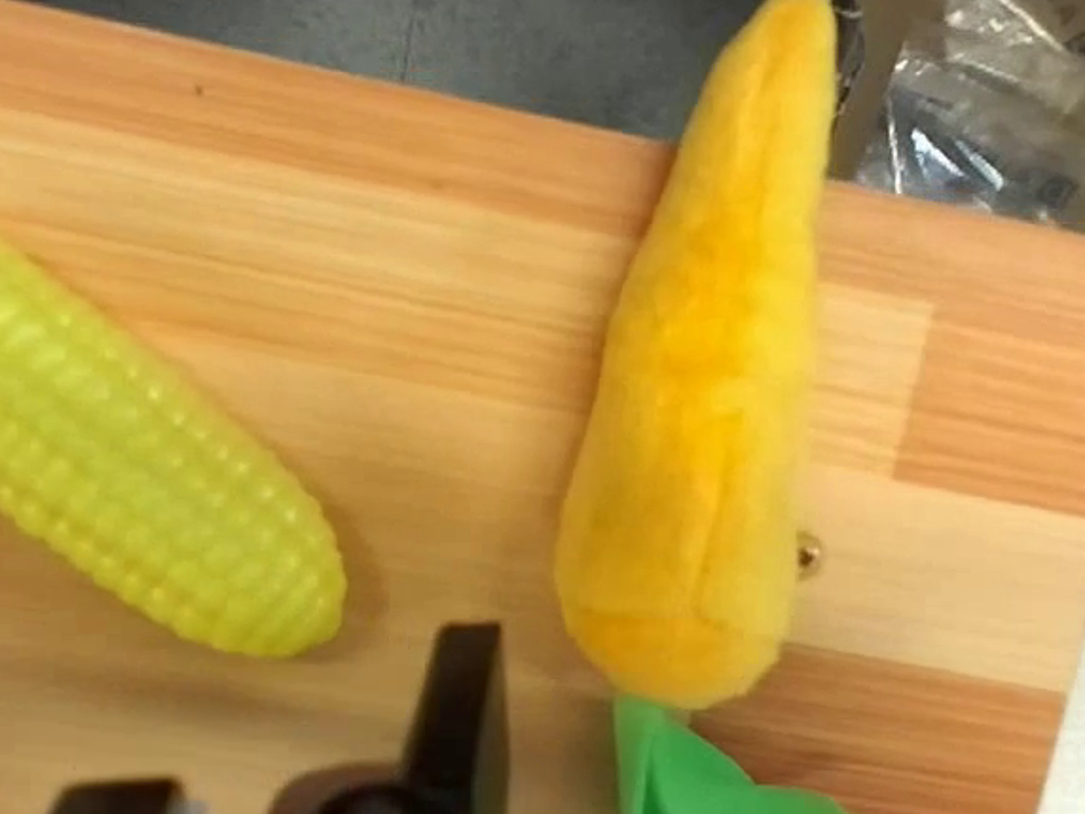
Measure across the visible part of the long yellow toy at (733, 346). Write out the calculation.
Actual size ~ 3.0 cm
Endpoints: (608, 336), (812, 353)
Size in the image = sqrt((812 - 608)**2 + (353 - 336)**2) = 205 px
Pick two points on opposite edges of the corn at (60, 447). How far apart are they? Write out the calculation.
Actual size ~ 3.1 cm
Endpoints: (9, 517), (139, 344)
Size in the image = sqrt((139 - 9)**2 + (517 - 344)**2) = 216 px
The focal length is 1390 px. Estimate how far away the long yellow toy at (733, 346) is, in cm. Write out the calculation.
Depth = focal length * actual size / size in the image = 1390 * 3.0 / 205 = 20.3 cm
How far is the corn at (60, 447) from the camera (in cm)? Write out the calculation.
Depth = focal length * actual size / size in the image = 1390 * 3.1 / 216 = 19.9 cm
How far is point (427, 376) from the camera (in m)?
0.226
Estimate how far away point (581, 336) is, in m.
0.227
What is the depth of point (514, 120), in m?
0.222
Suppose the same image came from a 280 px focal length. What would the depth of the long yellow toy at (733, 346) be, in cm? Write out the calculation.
Depth = focal length * actual size / size in the image = 280 * 3.0 / 205 = 4.1 cm
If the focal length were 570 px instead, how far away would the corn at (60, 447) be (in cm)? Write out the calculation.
Depth = focal length * actual size / size in the image = 570 * 3.1 / 216 = 8.2 cm
